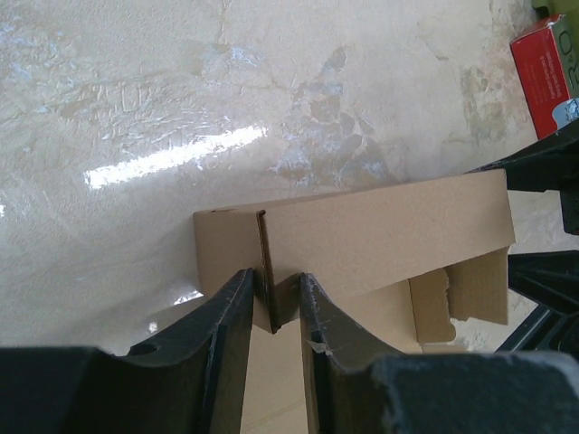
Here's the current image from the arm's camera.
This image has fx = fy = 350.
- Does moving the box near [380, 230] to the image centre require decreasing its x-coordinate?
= yes
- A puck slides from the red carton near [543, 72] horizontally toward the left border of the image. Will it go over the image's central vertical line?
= yes
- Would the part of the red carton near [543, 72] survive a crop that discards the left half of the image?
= yes
